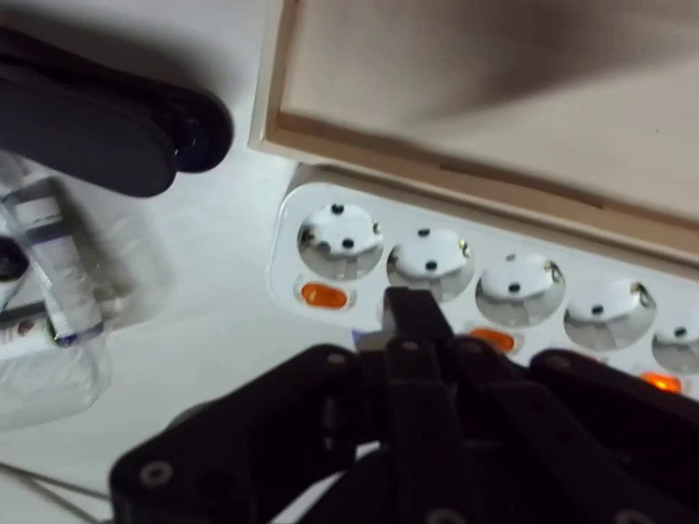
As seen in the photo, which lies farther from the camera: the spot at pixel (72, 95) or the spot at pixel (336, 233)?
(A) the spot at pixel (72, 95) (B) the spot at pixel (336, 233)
B
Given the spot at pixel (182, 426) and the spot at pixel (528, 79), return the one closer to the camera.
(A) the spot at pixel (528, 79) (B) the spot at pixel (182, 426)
B
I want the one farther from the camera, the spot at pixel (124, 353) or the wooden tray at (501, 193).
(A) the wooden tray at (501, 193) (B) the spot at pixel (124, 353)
B
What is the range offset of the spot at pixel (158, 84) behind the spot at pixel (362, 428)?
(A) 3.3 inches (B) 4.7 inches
B
